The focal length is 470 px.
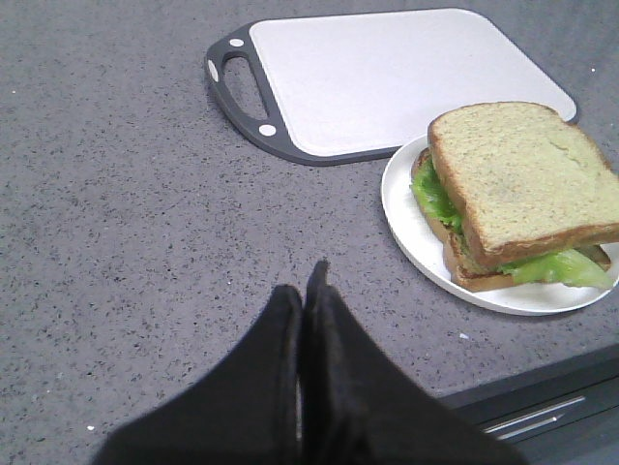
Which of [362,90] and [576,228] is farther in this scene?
[362,90]

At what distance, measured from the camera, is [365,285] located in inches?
13.05

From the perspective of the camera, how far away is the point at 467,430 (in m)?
0.063

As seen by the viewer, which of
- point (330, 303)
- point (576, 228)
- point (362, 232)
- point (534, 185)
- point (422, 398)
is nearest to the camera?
point (422, 398)

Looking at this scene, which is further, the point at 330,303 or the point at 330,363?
the point at 330,303

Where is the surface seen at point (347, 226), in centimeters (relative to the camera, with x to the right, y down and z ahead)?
(2.9, 1.2, 36.6)

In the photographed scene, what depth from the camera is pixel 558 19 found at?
2.067 ft

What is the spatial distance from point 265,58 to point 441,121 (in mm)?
219

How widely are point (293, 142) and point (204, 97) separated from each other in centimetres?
11.0

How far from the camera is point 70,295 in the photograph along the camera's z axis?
0.307 meters

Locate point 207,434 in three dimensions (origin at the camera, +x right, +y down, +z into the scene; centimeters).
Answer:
(-1.3, 2.7, 5.9)

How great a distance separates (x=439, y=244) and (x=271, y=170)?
0.149m

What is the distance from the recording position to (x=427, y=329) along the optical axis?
0.312 m

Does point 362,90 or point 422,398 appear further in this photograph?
point 362,90

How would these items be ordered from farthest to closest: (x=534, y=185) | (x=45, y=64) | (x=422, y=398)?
(x=45, y=64), (x=534, y=185), (x=422, y=398)

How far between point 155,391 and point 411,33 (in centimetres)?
47.4

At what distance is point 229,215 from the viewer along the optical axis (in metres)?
0.363

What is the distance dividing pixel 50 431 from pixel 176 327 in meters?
0.083

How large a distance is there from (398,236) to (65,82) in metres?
0.349

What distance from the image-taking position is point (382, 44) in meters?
0.542

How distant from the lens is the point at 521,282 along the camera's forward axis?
310mm

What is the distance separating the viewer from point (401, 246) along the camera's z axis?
1.106 feet

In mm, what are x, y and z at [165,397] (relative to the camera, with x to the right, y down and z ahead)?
(-82, 105, 270)
